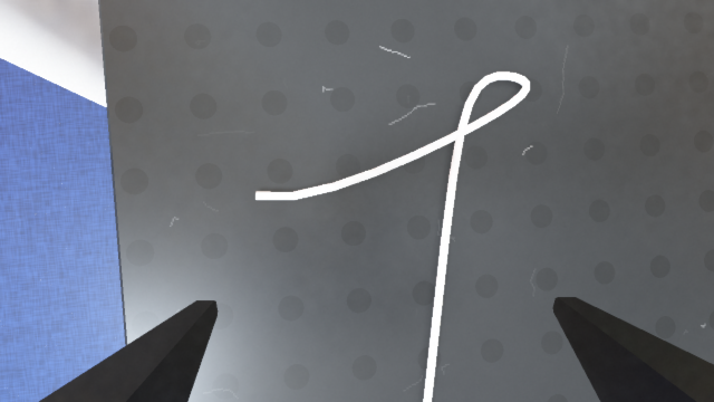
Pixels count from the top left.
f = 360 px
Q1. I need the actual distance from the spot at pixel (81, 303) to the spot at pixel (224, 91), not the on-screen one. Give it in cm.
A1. Looks like 117.3 cm.

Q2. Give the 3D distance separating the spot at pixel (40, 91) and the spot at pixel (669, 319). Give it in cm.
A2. approx 140.0 cm

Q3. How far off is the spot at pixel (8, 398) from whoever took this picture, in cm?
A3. Around 100.4 cm.

